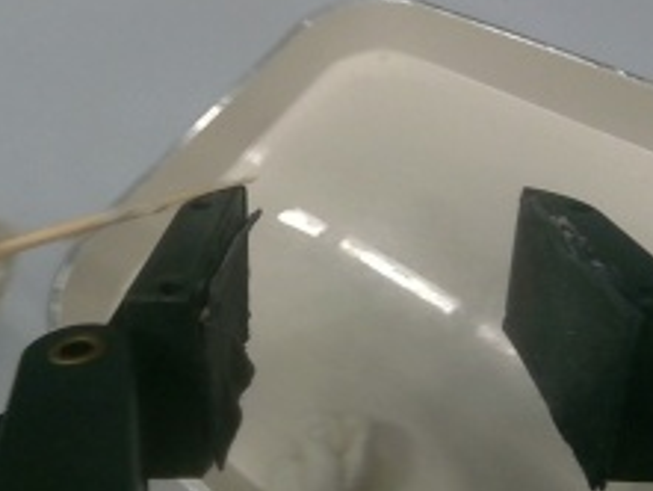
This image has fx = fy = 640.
depth offset the surface at (568, 105) relative to the surface at (642, 383):
4.6 inches
the surface at (231, 161) observed depth:
7.9 inches
straight-line distance the surface at (231, 161) to the surface at (54, 261):
2.5 inches
the surface at (267, 22) z distance from camera:
9.4 inches
the surface at (54, 261) depth (from camera):
7.7 inches
camera range to the surface at (243, 96):
7.8 inches
range the surface at (243, 96) to the surface at (642, 383):
6.0 inches
depth at the surface at (193, 48):
9.4 inches
